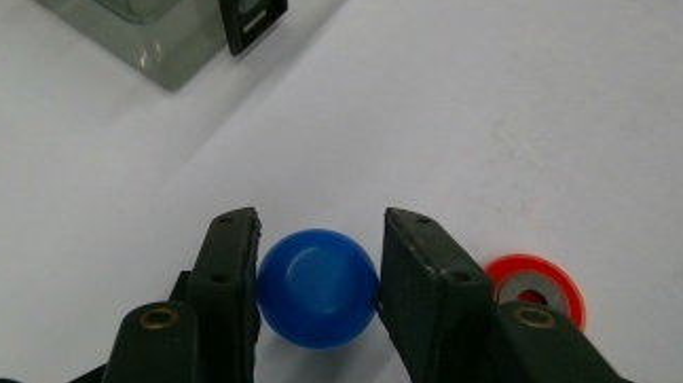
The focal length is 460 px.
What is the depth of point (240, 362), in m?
0.079
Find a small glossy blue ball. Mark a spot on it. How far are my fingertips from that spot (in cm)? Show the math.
Where the fingertips would meet: pixel (328, 278), depth ≈ 11.4 cm
Small glossy blue ball: pixel (316, 286), depth ≈ 9.7 cm
Forward = object depth - fingertip depth = 9.7 - 11.4 = -1.7 cm
Right of the fingertips ≈ -0.4 cm
Down from the fingertips ≈ 0.1 cm
Straight-line distance = √(forward² + right² + down²) = √((-1.7)² + (-0.4)² + 0.1²) = 1.7 cm
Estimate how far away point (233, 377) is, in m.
0.079
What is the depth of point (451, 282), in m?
0.074
